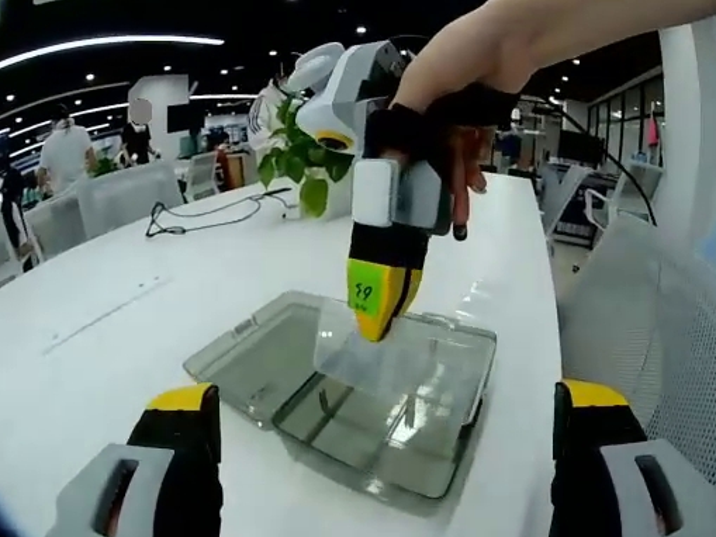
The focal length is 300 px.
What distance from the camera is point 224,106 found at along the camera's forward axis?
4558 mm

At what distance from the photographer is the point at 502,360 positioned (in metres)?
0.27

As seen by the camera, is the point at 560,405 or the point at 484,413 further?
the point at 484,413

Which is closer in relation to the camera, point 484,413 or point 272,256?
point 484,413

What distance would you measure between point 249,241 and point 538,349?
549 millimetres

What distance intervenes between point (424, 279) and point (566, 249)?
8.839ft

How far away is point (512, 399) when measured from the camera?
218mm

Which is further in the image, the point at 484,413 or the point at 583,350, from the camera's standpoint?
the point at 583,350

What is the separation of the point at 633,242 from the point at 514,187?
1122mm

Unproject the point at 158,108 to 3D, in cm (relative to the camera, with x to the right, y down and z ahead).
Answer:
(-336.2, -253.6, 353.2)

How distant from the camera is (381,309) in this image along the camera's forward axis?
15.2 centimetres

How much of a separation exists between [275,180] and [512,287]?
113.9 centimetres

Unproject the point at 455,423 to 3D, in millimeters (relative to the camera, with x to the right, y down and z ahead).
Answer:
(74, 125, 204)

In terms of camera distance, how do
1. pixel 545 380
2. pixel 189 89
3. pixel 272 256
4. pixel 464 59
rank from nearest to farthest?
1. pixel 464 59
2. pixel 545 380
3. pixel 272 256
4. pixel 189 89

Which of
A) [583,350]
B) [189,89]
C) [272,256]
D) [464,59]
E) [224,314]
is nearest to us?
[464,59]

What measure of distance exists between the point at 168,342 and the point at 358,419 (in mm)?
243

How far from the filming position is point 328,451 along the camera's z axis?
18.8 centimetres

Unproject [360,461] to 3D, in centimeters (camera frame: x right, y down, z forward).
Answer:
(-0.1, 13.8, 18.0)

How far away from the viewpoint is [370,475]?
0.433 feet

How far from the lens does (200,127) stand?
316.1cm

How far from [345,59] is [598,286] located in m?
0.36

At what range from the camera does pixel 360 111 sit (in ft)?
0.48

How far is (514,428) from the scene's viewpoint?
7.52 inches
